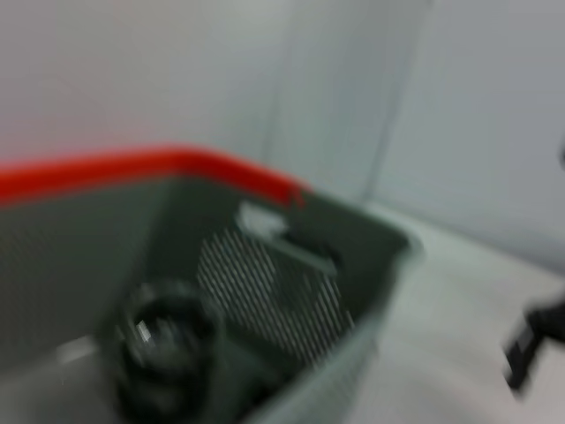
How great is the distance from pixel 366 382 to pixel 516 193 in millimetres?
504

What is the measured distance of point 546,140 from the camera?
2.679 ft

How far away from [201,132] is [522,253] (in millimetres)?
570

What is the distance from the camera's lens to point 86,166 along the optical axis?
43.3 cm

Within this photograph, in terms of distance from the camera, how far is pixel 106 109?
18.08 inches

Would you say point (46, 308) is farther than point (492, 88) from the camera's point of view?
No

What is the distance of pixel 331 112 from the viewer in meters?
0.801

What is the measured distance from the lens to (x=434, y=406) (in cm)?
49.4

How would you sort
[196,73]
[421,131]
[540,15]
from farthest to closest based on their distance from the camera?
[421,131], [540,15], [196,73]

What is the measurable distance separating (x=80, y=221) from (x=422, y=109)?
637 millimetres

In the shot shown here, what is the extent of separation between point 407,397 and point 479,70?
1.817 ft

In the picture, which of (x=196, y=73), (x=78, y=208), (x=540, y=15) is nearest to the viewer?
(x=78, y=208)

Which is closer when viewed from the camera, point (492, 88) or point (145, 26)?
point (145, 26)

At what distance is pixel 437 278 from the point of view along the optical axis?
2.359 ft

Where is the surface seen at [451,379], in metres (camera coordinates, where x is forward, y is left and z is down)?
(0.533, -0.172, 0.161)

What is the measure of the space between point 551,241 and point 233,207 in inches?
23.45

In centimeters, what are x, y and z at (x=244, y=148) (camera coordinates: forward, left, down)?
(65.4, 3.9, -8.1)

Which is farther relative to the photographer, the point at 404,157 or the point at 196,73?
the point at 404,157

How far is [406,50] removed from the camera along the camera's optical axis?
89.0cm

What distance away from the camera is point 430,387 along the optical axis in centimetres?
51.7

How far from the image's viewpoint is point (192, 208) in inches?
19.92

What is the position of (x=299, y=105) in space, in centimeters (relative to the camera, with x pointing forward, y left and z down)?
(71.8, -3.0, -14.7)

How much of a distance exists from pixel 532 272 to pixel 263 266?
0.487 meters
